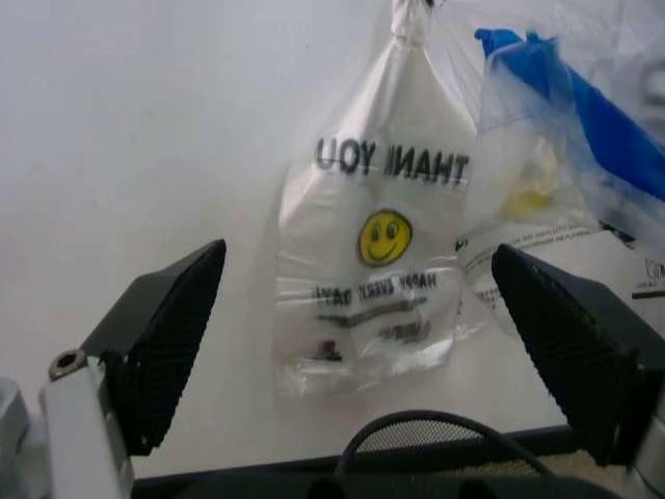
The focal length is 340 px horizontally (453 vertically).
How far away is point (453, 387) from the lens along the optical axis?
0.622 m

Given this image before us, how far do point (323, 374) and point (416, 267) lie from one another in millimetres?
187

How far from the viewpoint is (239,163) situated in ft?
1.483

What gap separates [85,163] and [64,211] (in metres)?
0.055

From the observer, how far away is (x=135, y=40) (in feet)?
1.296

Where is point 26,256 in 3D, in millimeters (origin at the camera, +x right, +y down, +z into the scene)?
(-391, 4, 426)

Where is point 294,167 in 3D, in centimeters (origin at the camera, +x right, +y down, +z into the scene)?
(-4.9, -8.3, 44.6)

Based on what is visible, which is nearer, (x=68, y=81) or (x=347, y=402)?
(x=68, y=81)

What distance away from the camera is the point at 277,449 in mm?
574

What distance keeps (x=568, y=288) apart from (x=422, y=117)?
41.2cm

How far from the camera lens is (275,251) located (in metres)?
0.489

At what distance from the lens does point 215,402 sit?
529 mm

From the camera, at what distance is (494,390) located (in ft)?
2.117

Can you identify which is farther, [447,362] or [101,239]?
[447,362]

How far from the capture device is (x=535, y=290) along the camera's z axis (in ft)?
0.320

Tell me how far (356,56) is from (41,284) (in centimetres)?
47.4

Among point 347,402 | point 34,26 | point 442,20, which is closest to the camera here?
point 34,26

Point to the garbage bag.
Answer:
[561, 134]
